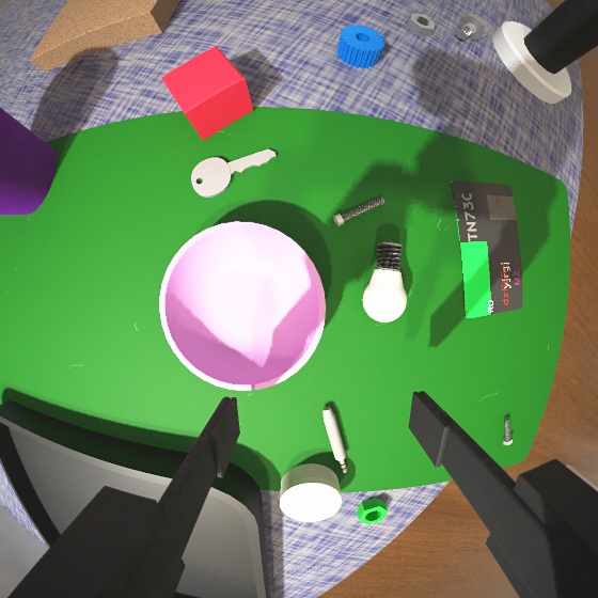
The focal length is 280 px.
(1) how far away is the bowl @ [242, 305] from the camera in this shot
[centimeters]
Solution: 14.7 cm.
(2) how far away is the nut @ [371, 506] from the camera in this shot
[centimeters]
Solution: 15.9 cm.
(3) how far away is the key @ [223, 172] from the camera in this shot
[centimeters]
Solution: 14.1 cm.
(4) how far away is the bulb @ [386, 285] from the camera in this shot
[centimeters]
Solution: 13.1 cm.
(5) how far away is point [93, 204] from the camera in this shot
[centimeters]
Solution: 14.4 cm.
